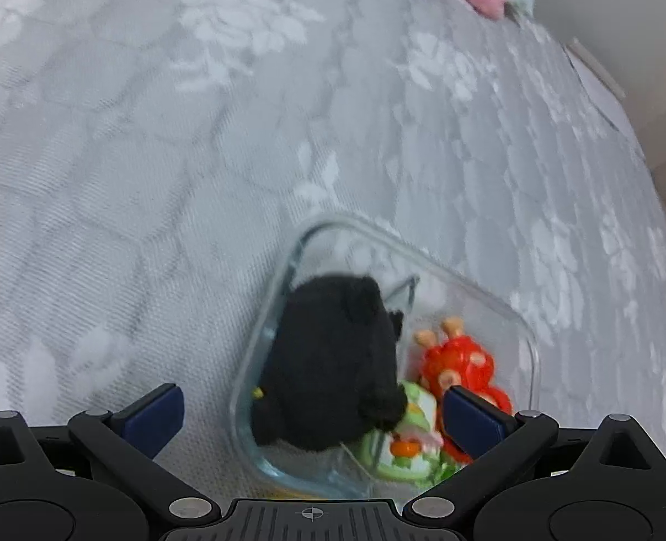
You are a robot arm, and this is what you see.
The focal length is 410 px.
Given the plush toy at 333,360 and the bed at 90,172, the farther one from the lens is the bed.
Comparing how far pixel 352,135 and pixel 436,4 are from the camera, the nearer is pixel 352,135.
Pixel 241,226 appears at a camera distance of 24 cm.
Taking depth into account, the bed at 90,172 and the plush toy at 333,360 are 18 cm apart.
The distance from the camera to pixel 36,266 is 18 cm.
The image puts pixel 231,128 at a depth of 27 cm.
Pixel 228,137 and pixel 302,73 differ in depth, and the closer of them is pixel 228,137.
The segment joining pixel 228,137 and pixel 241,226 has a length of 7 cm.
